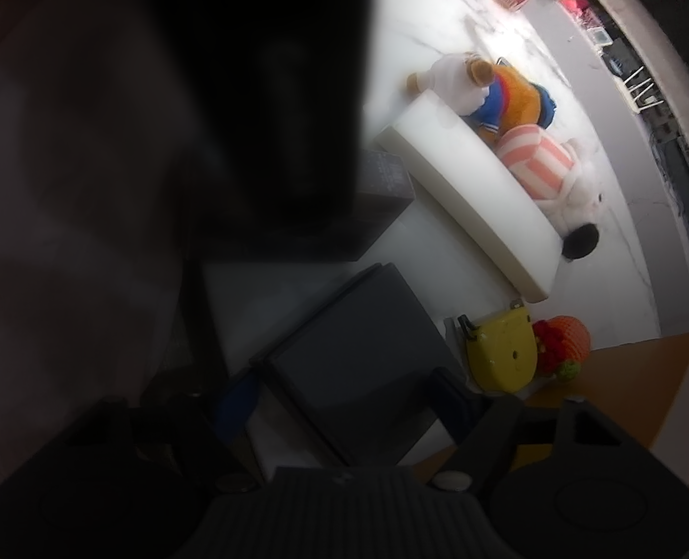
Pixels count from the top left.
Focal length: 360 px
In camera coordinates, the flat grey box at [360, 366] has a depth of 0.143 metres.
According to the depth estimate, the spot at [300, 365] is 0.133 metres from the camera.
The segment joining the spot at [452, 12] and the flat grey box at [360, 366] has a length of 0.424 metres.
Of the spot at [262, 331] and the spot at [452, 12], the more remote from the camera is the spot at [452, 12].
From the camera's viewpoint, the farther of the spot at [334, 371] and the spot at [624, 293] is the spot at [624, 293].
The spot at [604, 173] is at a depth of 0.419 metres.
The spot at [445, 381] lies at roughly 0.122 metres from the camera.
